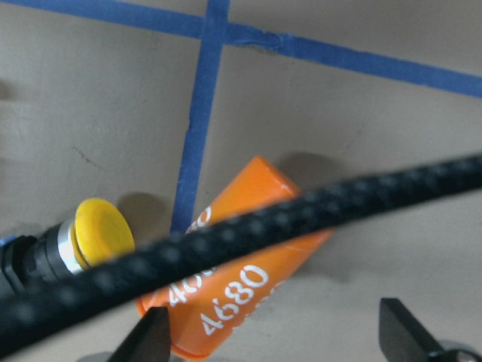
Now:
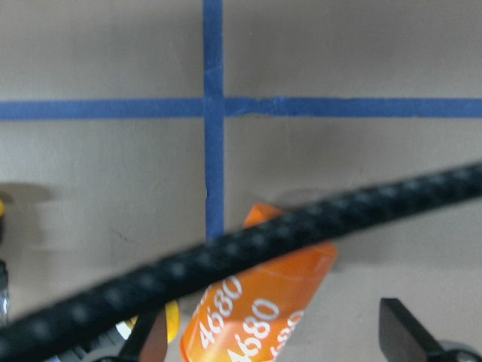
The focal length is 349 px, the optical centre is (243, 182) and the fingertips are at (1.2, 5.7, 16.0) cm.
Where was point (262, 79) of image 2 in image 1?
[272, 10]
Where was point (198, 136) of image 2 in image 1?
[191, 60]
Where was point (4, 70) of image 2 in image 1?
out of view
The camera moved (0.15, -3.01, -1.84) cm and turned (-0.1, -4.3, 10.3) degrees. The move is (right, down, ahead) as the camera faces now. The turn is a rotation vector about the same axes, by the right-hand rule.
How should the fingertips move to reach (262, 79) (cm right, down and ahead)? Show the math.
In image 1: (272, 10)
Lens distortion: small
Corrected for the turn = (272, 10) rotated by (0.1, 4.3, -10.3) degrees = (267, 3)
Shift in y = 3 - 79 = -76 px
Pixels from centre = 3 - 182 = -179 px
Depth = (focal length * move down - pixels from centre * move ahead) / shift = (349 * (-3.01) - (-179) * (-1.84)) / (-76) = (-1050.49 - 329.36) / (-76) = -1379.85 / (-76) = 18.2 cm
Right of the camera = (x - centre x) * depth / focal length = (262 - 243) * 18.2 / 349 = 1.0 cm
Down from the camera = (y - centre y) * depth / focal length = (79 - 182) * 18.2 / 349 = -5.4 cm
Offset = (right, down, depth) - fingertips = (1.0, -5.4, 18.2) - (1.2, 5.7, 16.0) = (-0.2, -11.1, 2.2) cm
Between the fingers? no
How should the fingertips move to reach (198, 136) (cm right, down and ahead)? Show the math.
In image 1: (191, 60)
Lens distortion: small
Corrected for the turn = (191, 60) rotated by (0.1, 4.3, -10.3) degrees = (197, 69)
Shift in y = 69 - 136 = -67 px
Pixels from centre = 69 - 182 = -113 px
Depth = (focal length * move down - pixels from centre * move ahead) / shift = (349 * (-3.01) - (-113) * (-1.84)) / (-67) = (-1050.49 - 207.92) / (-67) = -1258.41 / (-67) = 18.8 cm
Right of the camera = (x - centre x) * depth / focal length = (198 - 243) * 18.8 / 349 = -2.4 cm
Down from the camera = (y - centre y) * depth / focal length = (136 - 182) * 18.8 / 349 = -2.5 cm
Offset = (right, down, depth) - fingertips = (-2.4, -2.5, 18.8) - (1.2, 5.7, 16.0) = (-3.6, -8.2, 2.8) cm
Between the fingers? no
